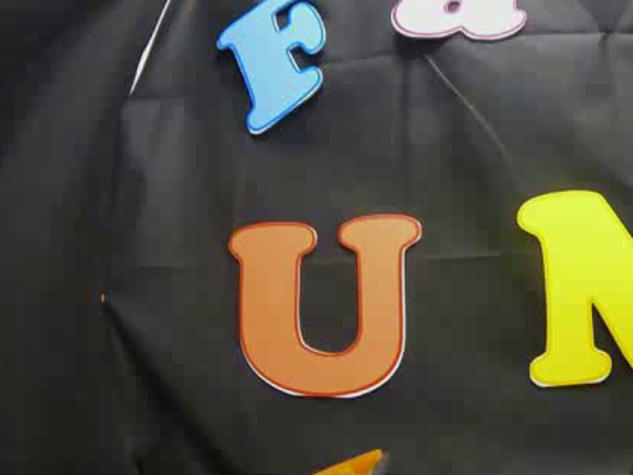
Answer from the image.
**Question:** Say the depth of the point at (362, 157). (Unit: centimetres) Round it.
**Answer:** 76 centimetres

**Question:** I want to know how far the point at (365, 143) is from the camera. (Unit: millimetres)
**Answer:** 762 millimetres

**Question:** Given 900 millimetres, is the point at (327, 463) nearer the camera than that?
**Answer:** Yep

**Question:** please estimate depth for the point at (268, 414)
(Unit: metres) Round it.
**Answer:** 0.70 metres

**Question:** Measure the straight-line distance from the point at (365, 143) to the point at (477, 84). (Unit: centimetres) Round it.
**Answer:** 21 centimetres

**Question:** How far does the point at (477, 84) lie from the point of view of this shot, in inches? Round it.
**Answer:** 27 inches

